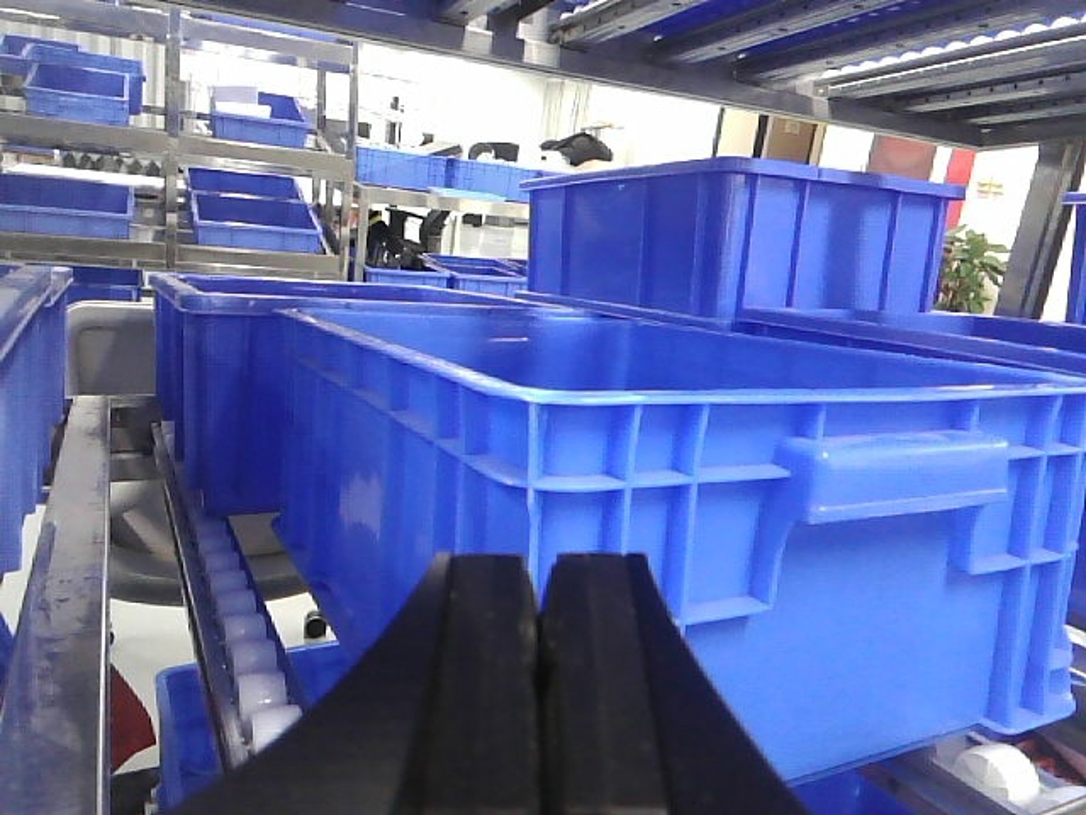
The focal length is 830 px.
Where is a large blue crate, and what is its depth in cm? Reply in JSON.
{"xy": [733, 233], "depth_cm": 84.9}
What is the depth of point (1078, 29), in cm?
93.1
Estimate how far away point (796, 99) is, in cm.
119.4
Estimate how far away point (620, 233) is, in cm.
102.8
